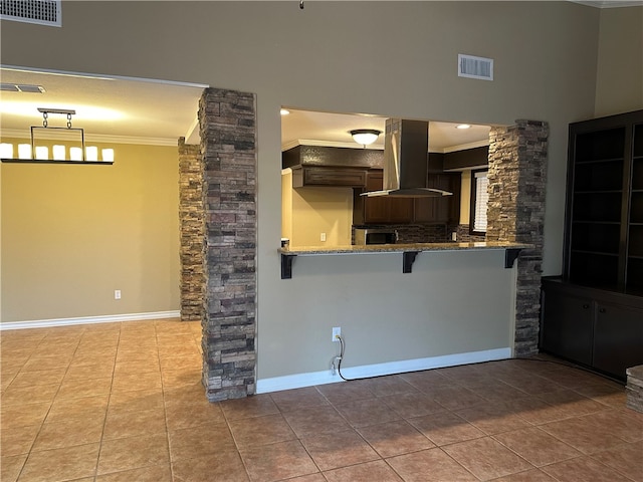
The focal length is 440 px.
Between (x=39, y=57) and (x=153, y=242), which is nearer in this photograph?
(x=39, y=57)

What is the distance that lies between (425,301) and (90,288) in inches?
159

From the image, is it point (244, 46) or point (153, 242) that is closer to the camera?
point (244, 46)

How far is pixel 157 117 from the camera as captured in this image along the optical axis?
166 inches

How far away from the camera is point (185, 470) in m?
2.41

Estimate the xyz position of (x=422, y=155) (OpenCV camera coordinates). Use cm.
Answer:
(96, -82, 417)

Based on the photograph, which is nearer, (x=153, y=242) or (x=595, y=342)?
(x=595, y=342)

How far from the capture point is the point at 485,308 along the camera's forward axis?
420 cm

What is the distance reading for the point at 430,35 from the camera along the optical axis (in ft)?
12.2

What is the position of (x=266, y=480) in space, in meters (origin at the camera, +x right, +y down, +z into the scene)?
(-0.29, 1.27, 2.33)

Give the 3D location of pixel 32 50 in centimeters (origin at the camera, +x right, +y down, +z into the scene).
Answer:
(-180, -119, 275)

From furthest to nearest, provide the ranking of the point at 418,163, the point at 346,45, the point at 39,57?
1. the point at 418,163
2. the point at 346,45
3. the point at 39,57

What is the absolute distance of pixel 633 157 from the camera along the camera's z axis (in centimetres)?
386

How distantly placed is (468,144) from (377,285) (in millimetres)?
3450

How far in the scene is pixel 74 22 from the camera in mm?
2805

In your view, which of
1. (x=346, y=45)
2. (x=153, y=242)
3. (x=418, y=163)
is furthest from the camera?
(x=153, y=242)

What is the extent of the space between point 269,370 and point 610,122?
375cm

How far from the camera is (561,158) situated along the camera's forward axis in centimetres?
437

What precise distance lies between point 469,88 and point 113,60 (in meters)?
2.89

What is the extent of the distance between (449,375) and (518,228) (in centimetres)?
156

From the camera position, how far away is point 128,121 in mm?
4391

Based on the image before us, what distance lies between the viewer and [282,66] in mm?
3314

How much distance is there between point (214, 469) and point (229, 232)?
1.56 metres
